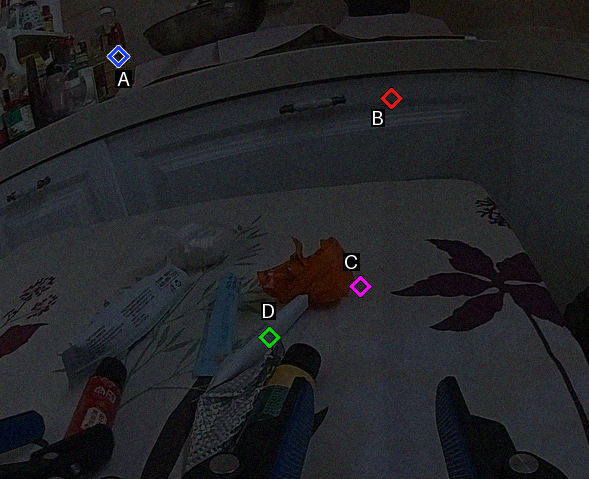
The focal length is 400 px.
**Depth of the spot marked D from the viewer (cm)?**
Around 22.0 centimetres

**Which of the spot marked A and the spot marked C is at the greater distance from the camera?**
The spot marked A

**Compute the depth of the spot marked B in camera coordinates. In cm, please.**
Around 70.2 centimetres

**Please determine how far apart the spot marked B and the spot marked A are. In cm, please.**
Around 71.2 centimetres

